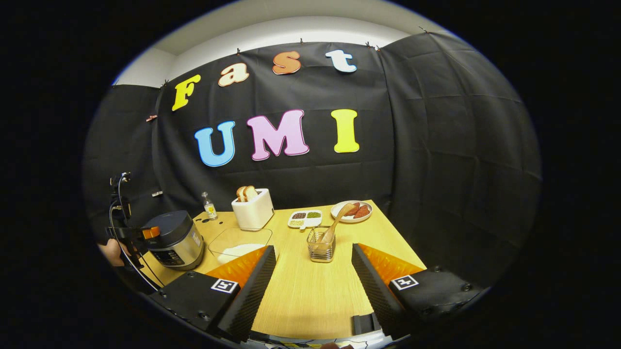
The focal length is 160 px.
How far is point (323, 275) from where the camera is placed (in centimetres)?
36.0

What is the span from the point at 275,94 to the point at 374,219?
0.97m

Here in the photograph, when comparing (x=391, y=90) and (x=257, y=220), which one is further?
(x=391, y=90)

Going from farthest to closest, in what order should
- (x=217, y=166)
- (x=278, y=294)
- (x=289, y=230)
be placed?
(x=217, y=166)
(x=289, y=230)
(x=278, y=294)

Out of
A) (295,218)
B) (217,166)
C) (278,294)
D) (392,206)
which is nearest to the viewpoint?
(278,294)

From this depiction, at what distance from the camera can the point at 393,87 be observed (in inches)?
34.91

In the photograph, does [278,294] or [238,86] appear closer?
[278,294]

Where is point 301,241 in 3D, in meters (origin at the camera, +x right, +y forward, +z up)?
(-0.042, 0.554, -0.274)

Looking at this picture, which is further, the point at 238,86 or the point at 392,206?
the point at 392,206

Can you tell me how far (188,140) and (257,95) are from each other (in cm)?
61.0

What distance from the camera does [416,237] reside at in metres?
0.85

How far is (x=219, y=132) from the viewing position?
851mm

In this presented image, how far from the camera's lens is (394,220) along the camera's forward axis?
103.3cm

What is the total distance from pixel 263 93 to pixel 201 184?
32.17 inches

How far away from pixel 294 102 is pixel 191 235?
3.131 feet

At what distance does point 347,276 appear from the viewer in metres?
0.34

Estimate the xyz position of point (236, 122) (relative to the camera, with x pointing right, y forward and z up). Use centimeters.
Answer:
(-48.1, 84.9, 40.5)

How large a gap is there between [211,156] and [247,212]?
56.9 cm

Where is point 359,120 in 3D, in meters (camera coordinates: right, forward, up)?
(0.315, 0.939, 0.434)

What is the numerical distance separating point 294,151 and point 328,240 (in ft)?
2.15

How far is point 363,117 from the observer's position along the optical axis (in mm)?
937

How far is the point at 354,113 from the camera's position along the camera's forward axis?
3.035 feet

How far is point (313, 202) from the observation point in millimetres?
1003
